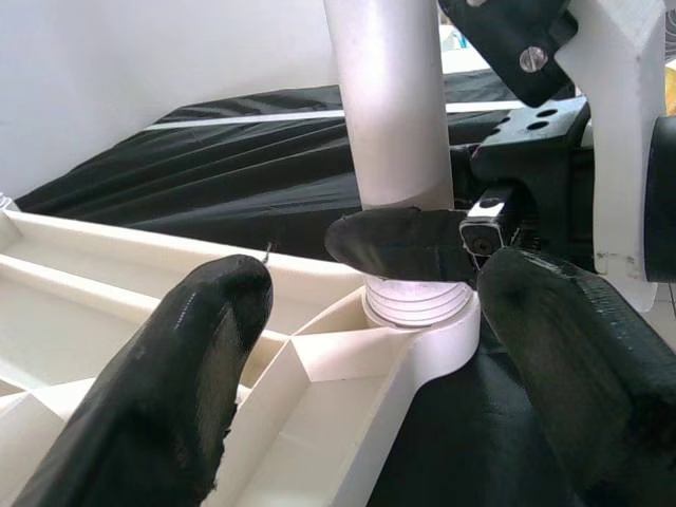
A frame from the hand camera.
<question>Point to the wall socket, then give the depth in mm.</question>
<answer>Can't see any wall socket.</answer>
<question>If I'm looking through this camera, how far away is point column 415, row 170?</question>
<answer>Approximately 162 mm.</answer>
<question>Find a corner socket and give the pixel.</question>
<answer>column 423, row 329</answer>
